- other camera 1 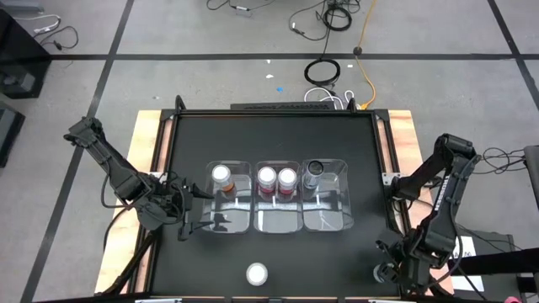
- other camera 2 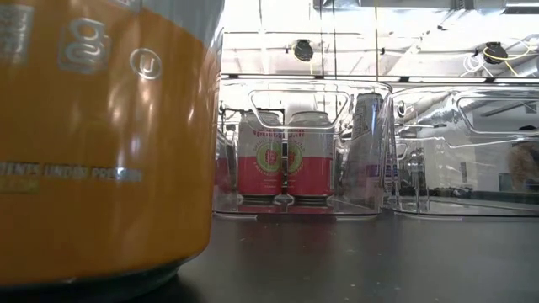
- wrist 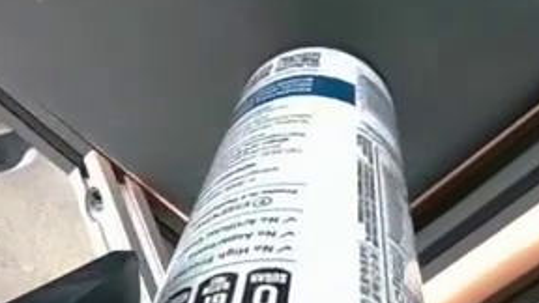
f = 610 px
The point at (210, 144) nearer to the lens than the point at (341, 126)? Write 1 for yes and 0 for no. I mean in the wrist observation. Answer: 0
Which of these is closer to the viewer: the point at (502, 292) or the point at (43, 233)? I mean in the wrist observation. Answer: the point at (502, 292)
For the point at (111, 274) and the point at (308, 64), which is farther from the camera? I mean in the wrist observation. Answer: the point at (308, 64)
